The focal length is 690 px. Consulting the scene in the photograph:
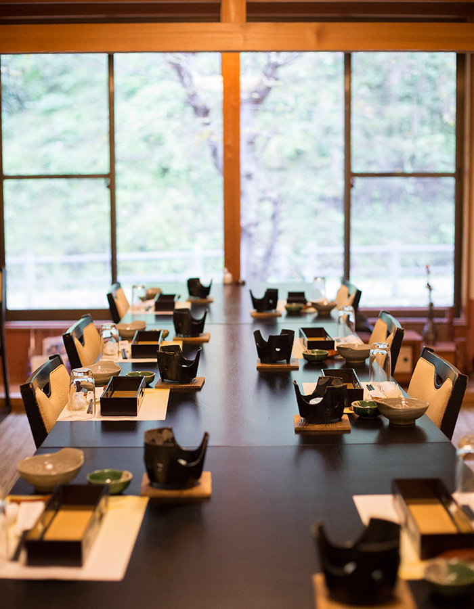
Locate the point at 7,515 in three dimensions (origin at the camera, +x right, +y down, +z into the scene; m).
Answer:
(-0.46, 0.42, 1.38)

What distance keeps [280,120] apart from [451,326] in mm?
2121

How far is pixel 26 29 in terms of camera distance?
485cm

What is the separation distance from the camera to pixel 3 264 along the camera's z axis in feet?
18.5

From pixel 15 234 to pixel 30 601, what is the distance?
4810 millimetres

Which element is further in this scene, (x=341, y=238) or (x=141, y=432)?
(x=341, y=238)

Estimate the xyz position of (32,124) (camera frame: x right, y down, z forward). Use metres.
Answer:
(-1.63, -1.43, 5.50)

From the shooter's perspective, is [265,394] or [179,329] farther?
[179,329]

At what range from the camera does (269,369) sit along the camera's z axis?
2633mm

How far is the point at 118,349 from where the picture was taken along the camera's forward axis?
288 centimetres

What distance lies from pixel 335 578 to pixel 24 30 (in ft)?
15.5

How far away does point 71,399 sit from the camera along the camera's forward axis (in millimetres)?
2111

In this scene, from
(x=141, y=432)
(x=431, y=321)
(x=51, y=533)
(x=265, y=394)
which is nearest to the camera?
(x=51, y=533)

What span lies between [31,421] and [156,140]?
3.78m

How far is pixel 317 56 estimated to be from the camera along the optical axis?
215 inches

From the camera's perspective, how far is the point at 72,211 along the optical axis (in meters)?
5.57

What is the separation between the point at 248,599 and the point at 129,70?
4.98 meters

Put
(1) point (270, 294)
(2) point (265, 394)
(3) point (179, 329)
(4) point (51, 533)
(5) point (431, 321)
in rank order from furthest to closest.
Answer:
1. (5) point (431, 321)
2. (1) point (270, 294)
3. (3) point (179, 329)
4. (2) point (265, 394)
5. (4) point (51, 533)

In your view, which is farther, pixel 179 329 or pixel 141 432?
pixel 179 329

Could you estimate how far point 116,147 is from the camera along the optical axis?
5531 mm

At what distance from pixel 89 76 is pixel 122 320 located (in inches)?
107

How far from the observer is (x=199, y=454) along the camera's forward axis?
5.07ft

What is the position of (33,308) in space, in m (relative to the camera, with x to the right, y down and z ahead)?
(-1.66, 0.03, 5.66)
